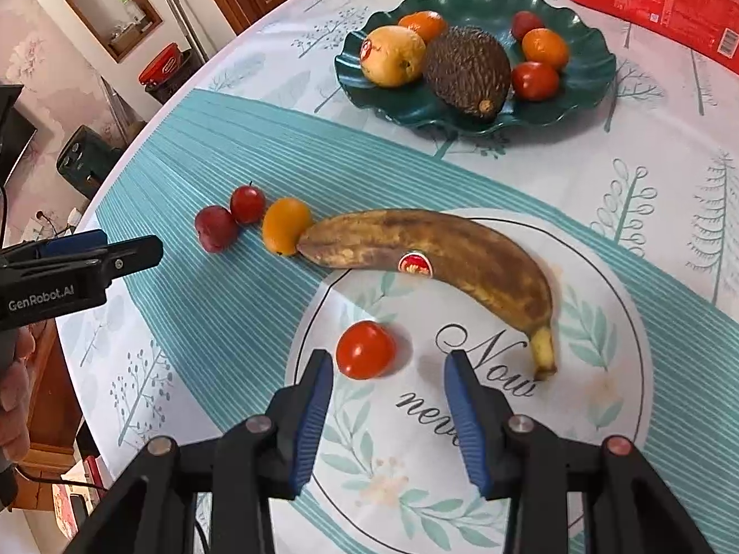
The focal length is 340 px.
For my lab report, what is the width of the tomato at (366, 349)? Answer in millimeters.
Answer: 31 mm
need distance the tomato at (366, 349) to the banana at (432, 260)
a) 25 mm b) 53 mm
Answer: b
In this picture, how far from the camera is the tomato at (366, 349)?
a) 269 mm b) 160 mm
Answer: b
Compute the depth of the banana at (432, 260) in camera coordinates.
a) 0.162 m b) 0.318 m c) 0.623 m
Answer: a
